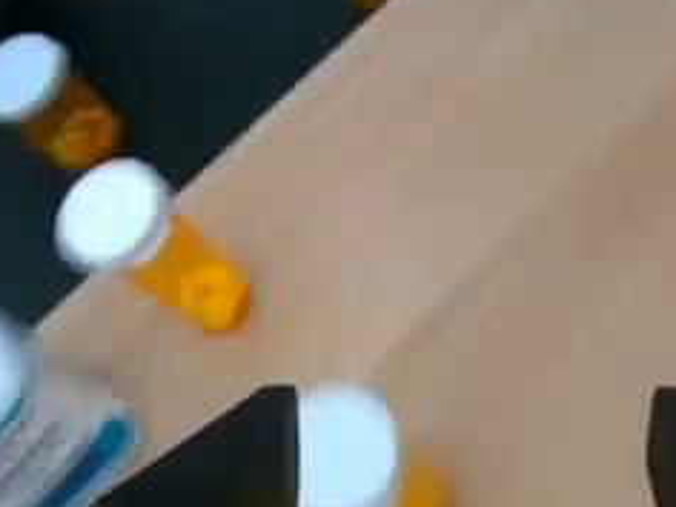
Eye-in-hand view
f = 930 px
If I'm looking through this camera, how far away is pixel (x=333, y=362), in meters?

0.252

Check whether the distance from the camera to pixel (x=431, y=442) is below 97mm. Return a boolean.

false

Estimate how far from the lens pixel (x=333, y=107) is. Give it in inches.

11.3

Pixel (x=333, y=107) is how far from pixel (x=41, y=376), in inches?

4.7

